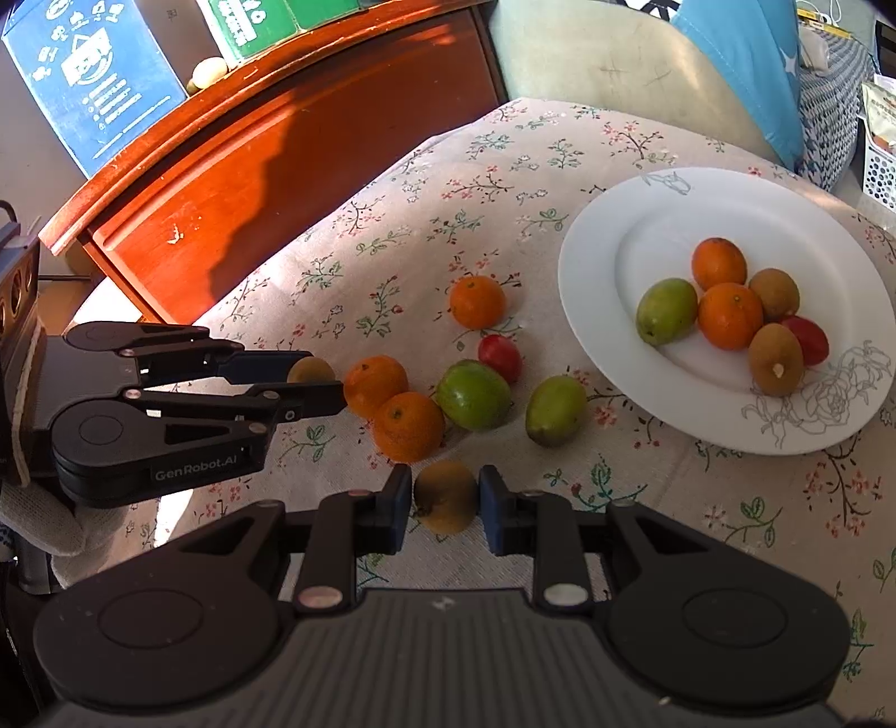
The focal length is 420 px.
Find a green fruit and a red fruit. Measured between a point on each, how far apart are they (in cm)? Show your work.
Green fruit: pixel (471, 392), depth ~ 17.7 cm
Red fruit: pixel (499, 352), depth ~ 19.5 cm
Offset across the image ~ 2.3 cm
Depth offset = 19.5 - 17.7 = 1.8 cm
Total distance = sqrt(offset across the image**2 + depth offset**2) = sqrt(2.3**2 + 1.8**2) = 2.9 cm
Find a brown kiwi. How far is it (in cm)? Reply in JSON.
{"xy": [776, 352], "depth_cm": 13.1}
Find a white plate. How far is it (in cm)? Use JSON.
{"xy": [639, 233], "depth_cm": 22.0}
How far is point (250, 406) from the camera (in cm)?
16.0
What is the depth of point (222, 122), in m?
0.267
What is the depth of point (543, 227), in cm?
25.8
